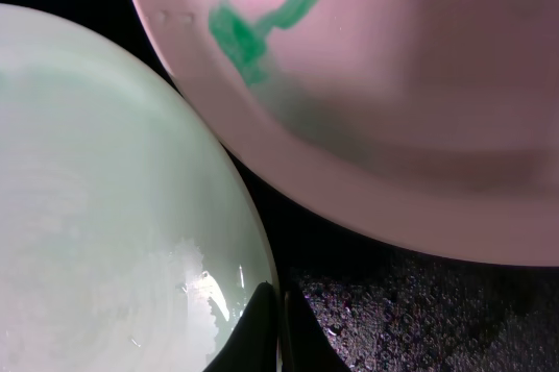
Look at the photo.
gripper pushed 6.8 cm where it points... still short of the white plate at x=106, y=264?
No.
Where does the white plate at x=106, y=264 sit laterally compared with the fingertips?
6.2 cm left.
